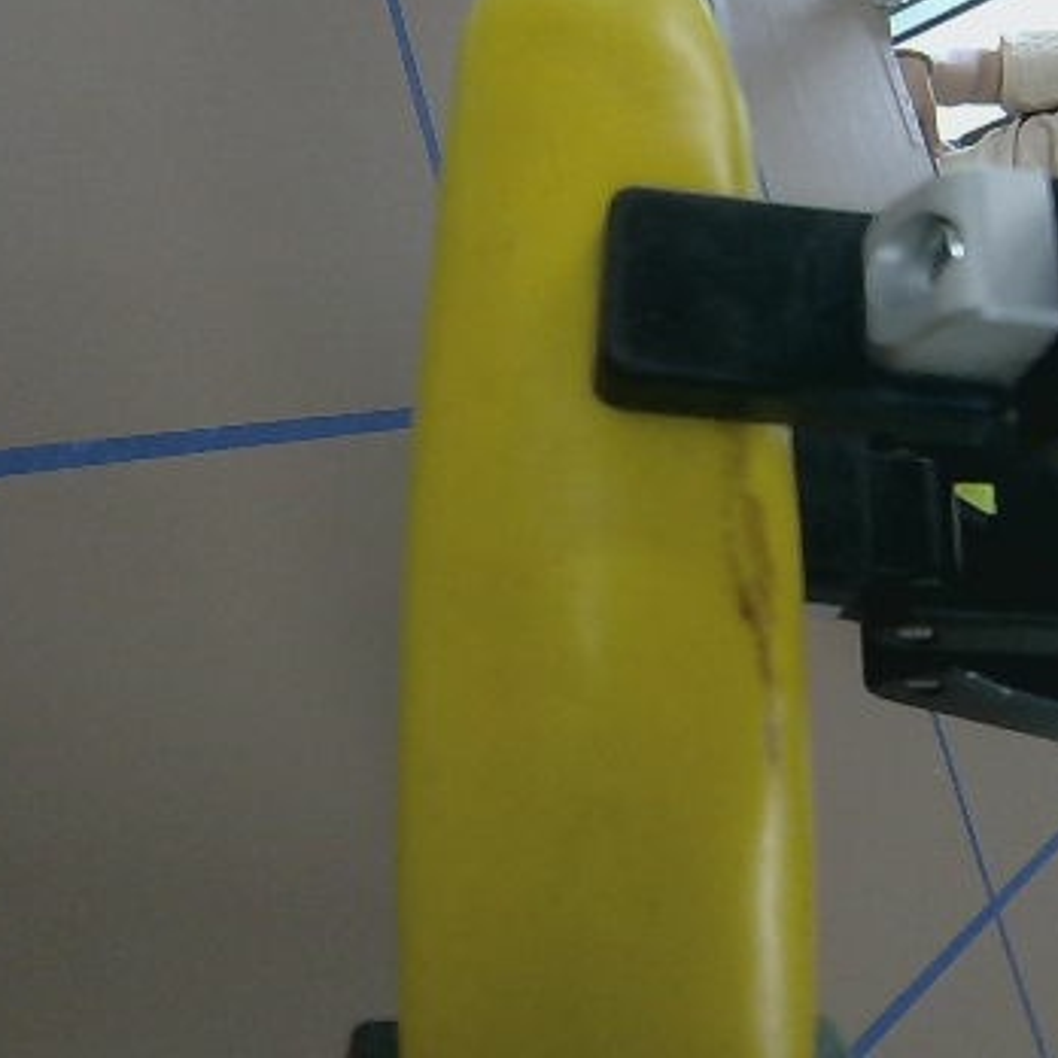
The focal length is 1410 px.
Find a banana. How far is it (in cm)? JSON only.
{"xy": [606, 801], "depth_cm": 13.0}
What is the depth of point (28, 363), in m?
0.54
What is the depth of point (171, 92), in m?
0.64
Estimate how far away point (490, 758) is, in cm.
13.3
